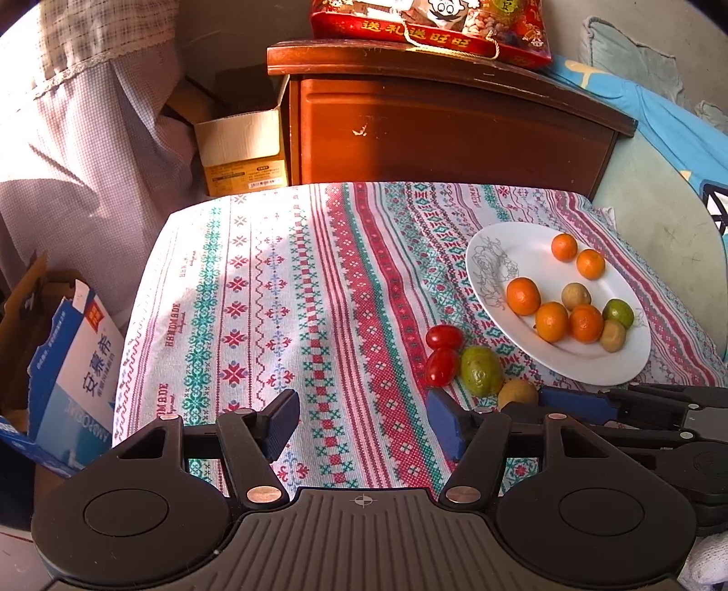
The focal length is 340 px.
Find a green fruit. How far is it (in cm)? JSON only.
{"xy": [481, 371], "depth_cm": 20.3}
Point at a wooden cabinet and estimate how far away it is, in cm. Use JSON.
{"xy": [446, 132], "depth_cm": 33.6}
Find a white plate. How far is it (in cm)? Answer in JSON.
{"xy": [509, 240], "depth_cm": 31.8}
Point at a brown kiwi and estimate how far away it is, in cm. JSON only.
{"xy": [518, 393], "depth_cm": 18.9}
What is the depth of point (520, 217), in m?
0.37
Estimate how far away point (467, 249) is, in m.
0.29
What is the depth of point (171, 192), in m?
0.42
